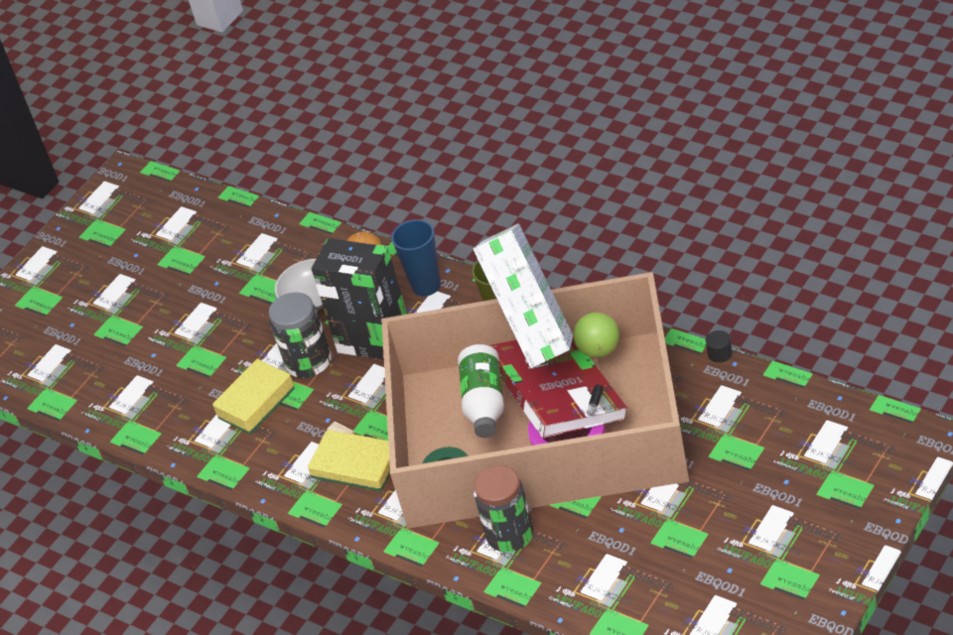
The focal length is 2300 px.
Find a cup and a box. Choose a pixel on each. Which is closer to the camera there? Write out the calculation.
Cup: pixel (418, 256), depth: about 347.6 cm
Box: pixel (524, 295), depth: about 310.3 cm
Compare the depths: 310.3 < 347.6
Closer: box
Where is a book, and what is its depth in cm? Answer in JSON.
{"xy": [558, 389], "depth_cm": 325.1}
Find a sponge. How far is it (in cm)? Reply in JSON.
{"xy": [351, 460], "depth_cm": 330.4}
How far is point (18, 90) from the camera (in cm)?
485.3
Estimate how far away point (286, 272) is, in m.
3.600
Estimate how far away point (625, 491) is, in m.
3.208
